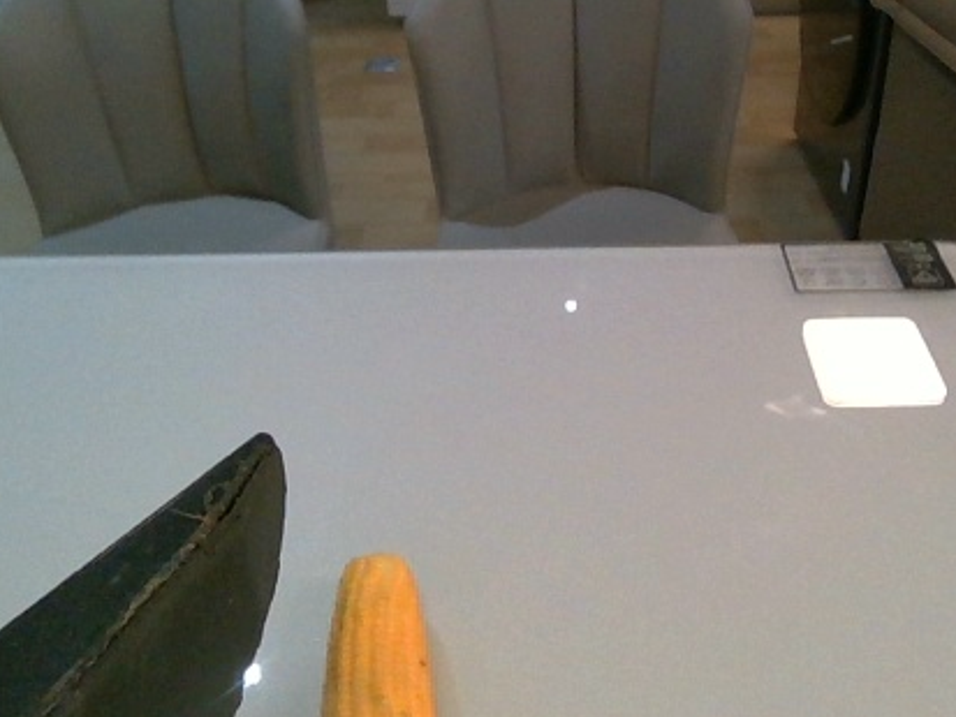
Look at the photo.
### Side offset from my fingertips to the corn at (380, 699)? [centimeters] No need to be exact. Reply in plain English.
I need to move sideways to line up with the corn at (380, 699), and the move is 10 cm to the left.

